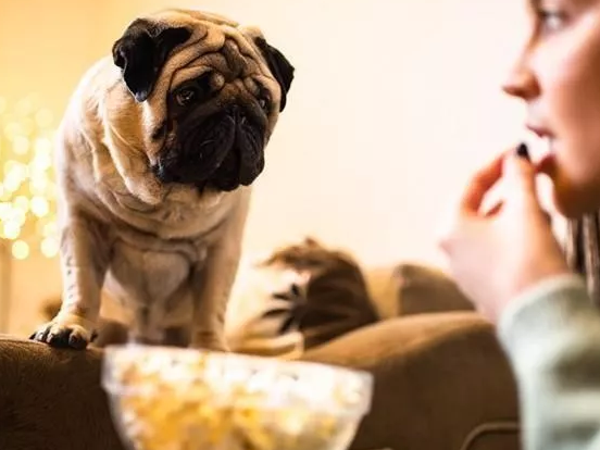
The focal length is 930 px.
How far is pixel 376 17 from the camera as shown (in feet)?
6.89

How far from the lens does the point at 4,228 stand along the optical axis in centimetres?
284

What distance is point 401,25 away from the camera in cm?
207

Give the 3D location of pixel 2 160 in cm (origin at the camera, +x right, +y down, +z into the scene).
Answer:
(-93, -20, 289)

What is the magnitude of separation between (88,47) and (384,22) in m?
1.13

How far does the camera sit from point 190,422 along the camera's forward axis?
58 centimetres

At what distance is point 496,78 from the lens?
1.87 metres

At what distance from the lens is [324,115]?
6.85 feet

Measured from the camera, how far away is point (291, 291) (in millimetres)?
1647

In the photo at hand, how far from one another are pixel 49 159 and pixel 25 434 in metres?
2.02

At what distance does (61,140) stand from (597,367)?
2.40ft

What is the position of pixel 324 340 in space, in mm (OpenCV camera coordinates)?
(41, 195, 1566)

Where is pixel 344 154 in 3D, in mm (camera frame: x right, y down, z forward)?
(102, -162, 2143)

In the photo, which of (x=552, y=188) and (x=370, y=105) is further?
(x=370, y=105)

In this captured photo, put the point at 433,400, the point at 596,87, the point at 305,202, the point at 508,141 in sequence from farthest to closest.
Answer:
the point at 305,202, the point at 508,141, the point at 433,400, the point at 596,87

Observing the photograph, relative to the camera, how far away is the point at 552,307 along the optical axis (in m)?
0.58

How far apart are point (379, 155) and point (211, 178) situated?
45.3 inches

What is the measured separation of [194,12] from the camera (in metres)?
1.04

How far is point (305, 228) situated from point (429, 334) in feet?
2.87

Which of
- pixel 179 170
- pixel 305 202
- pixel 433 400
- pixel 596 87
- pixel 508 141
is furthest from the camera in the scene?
pixel 305 202

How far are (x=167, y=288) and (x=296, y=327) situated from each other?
51 cm

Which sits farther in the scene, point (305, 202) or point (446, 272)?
point (305, 202)

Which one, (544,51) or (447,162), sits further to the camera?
(447,162)
